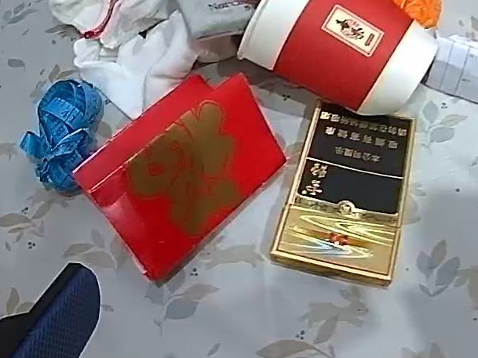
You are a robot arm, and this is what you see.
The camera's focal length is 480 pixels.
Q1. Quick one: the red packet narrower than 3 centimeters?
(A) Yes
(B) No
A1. B

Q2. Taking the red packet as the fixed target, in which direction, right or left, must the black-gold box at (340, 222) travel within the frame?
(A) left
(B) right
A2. A

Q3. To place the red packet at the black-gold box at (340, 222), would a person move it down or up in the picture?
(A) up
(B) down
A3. B

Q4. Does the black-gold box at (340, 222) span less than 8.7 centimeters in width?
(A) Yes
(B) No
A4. A

